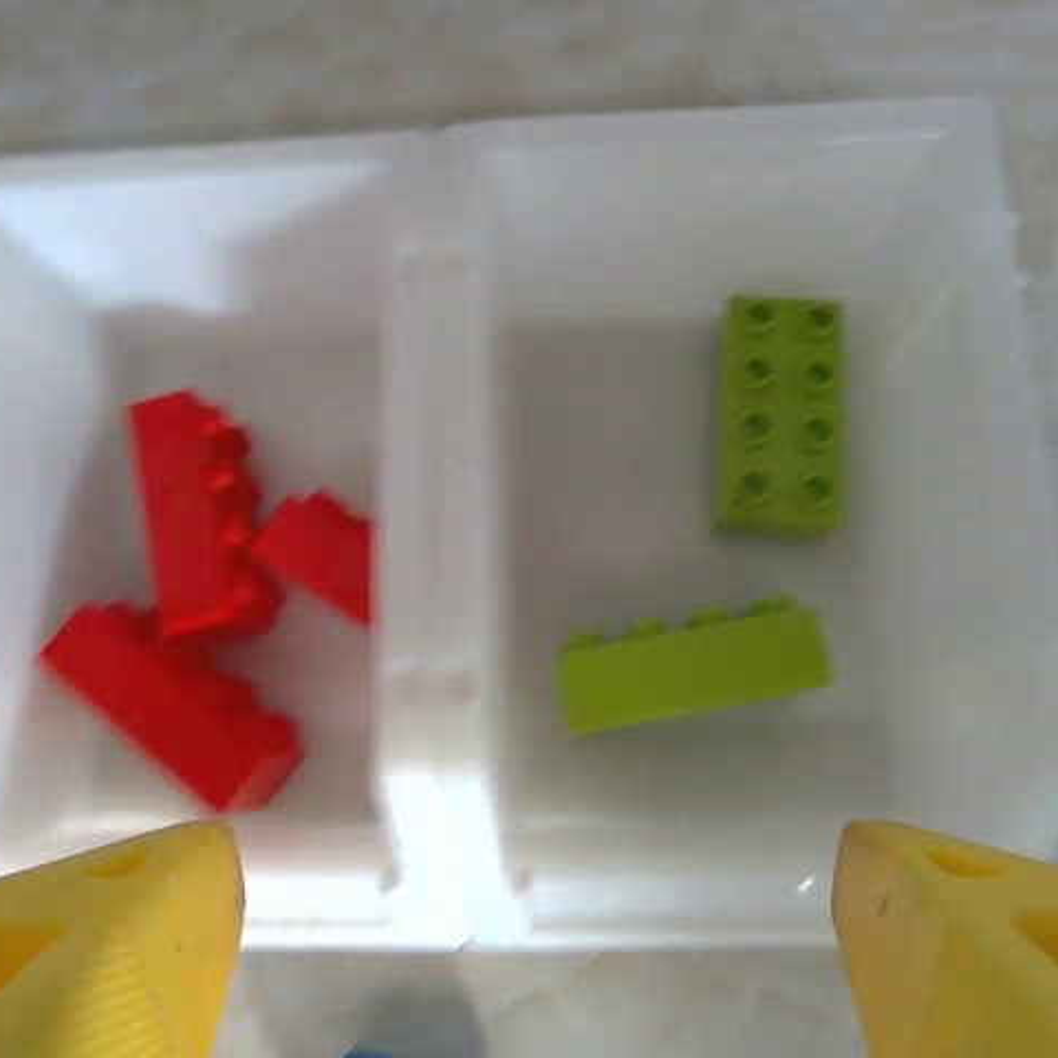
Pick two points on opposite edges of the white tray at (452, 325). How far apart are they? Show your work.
Actual size ≈ 18.0 cm
Opposite edges: (427, 134), (469, 942)
Apparent size = √((469 − 427)² + (942 − 134)²) = 809 px
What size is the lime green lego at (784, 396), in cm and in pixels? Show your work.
Actual size ≈ 6.4 cm
Opposite edges: (777, 532), (789, 300)
Apparent size = √((789 − 777)² + (532 − 300)²) = 232 px
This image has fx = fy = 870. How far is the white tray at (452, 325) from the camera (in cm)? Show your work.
Depth = focal length × actual size ÷ apparent size = 870 × 18.0 ÷ 809 = 19.4 cm
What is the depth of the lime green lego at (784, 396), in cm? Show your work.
Depth = focal length × actual size ÷ apparent size = 870 × 6.4 ÷ 232 = 24.0 cm
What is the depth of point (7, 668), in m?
0.208
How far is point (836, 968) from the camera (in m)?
0.219
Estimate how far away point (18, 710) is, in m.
0.211
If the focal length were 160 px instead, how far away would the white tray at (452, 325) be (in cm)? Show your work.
Depth = focal length × actual size ÷ apparent size = 160 × 18.0 ÷ 809 = 3.6 cm
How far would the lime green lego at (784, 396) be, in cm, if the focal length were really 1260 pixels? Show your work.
Depth = focal length × actual size ÷ apparent size = 1260 × 6.4 ÷ 232 = 34.8 cm
